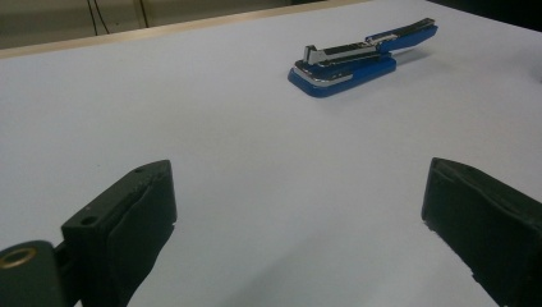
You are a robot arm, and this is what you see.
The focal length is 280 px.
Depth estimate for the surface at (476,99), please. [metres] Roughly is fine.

0.29 m

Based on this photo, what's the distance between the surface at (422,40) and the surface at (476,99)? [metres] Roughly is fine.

0.11 m

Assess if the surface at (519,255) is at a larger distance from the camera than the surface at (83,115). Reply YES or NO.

NO

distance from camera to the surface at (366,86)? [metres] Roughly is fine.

0.30 m

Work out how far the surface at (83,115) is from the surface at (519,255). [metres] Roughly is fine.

0.29 m

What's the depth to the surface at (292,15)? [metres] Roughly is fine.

0.47 m

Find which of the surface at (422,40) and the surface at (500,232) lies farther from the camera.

The surface at (422,40)

